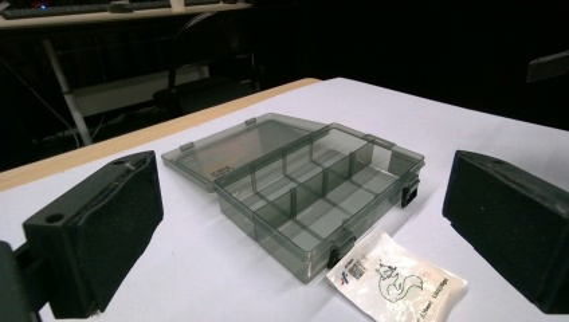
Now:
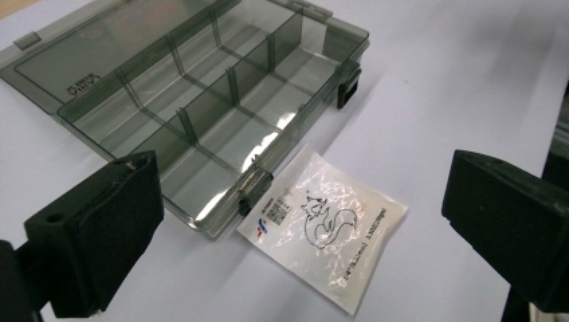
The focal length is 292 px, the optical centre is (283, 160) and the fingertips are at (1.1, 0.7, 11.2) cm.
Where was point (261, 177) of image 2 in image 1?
[347, 237]
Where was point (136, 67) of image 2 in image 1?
[261, 163]
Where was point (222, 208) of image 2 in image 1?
[322, 247]
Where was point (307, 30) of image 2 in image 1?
[377, 154]
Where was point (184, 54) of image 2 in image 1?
[289, 161]
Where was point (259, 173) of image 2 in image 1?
[346, 234]
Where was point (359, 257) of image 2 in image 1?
[427, 311]
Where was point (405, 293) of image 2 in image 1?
out of view
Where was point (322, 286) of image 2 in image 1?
out of view
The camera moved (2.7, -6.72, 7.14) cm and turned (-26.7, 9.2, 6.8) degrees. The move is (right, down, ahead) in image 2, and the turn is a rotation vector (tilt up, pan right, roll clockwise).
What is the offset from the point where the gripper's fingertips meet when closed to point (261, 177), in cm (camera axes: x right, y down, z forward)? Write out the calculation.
In image 1: (347, 237)
Lens distortion: small
Corrected for the turn = (347, 237) rotated by (26.7, -9.2, -6.8) degrees = (298, 93)
Shift in y = 93 − 177 = -84 px
Pixels from centre = 93 − 160 = -67 px
Depth = (focal length × move down − pixels from centre × move ahead) / shift = (292 × (-6.72) − (-67) × 7.14) / (-84) = (-1962.24 − (-478.38)) / (-84) = -1483.86 / (-84) = 17.7 cm
Right of the camera = (x − centre x) × depth / focal length = (261 − 283) × 17.7 / 292 = -1.3 cm
Down from the camera = (y − centre y) × depth / focal length = (177 − 160) × 17.7 / 292 = 1.0 cm
From the fingertips = (right, down, depth) − fingertips = (-1.3, 1.0, 17.7) − (1.1, 0.7, 11.2) = (-2.4, 0.3, 6.5) cm
If I closed now, would that point be between the fingertips? no
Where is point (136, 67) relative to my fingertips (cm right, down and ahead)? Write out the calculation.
In image 1: (261, 163)
Lens distortion: small
Corrected for the turn = (261, 163) rotated by (26.7, -9.2, -6.8) degrees = (198, 21)
Shift in x = 198 − 136 = 62 px
Pixels from centre = 198 − 283 = -85 px
Depth = (focal length × move right − pixels from centre × move ahead) / shift = (292 × 2.7 − (-85) × 7.14) / 62 = (788.4 − (-606.9)) / 62 = 1395.3 / 62 = 22.5 cm
Right of the camera ≈ -11.4 cm
Down from the camera ≈ -7.3 cm
From the fingertips = (right, down, depth) − fingertips = (-11.4, -7.3, 22.5) − (1.1, 0.7, 11.2) = (-12.5, -8.0, 11.3) cm
If I closed now, would that point be between the fingertips? no
